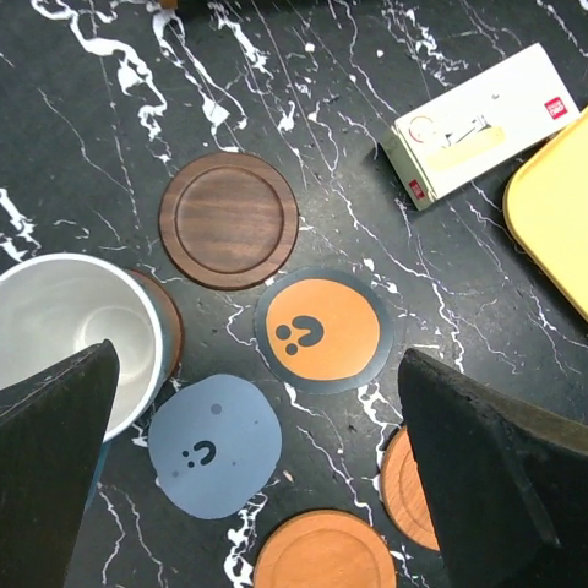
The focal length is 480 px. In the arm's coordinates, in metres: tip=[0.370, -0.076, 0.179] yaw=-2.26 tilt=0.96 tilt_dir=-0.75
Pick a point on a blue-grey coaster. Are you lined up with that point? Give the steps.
Blue-grey coaster: at (213, 441)
Where the gripper would land if lowered straight down: (236, 349)
Error right in the picture ≈ -0.013 m
Error up in the picture ≈ -0.058 m
Picture right, in the arm's axes = (cos(yaw), sin(yaw)) = (cos(-2.26), sin(-2.26)) = (-0.636, -0.772)
Picture up, in the arm's axes = (-sin(yaw), cos(yaw)) = (0.772, -0.636)
Move = error right × picture right + error up × picture up = -0.013 × (-0.636, -0.772) + (-0.058) × (0.772, -0.636) = (-0.037, 0.047) m
New position = tip + move = (0.370, -0.076) + (-0.037, 0.047) = (0.333, -0.029) m
Length of the move = √((-0.037)² + 0.047²) = 0.060 m
Lined up (within 0.02 m)? 0.060 ≥ 0.02, so no
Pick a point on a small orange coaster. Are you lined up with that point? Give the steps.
Small orange coaster: at (322, 548)
Where the gripper would land if lowered straight down: (236, 349)
Error right in the picture ≈ 0.056 m
Error up in the picture ≈ -0.124 m
Picture right, in the arm's axes = (cos(yaw), sin(yaw)) = (cos(-2.26), sin(-2.26)) = (-0.636, -0.772)
Picture up, in the arm's axes = (-sin(yaw), cos(yaw)) = (0.772, -0.636)
Move = error right × picture right + error up × picture up = 0.056 × (-0.636, -0.772) + (-0.124) × (0.772, -0.636) = (-0.131, 0.036) m
New position = tip + move = (0.370, -0.076) + (-0.131, 0.036) = (0.239, -0.040) m
Length of the move = √((-0.131)² + 0.036²) = 0.136 m
Lined up (within 0.02 m)? 0.136 ≥ 0.02, so no
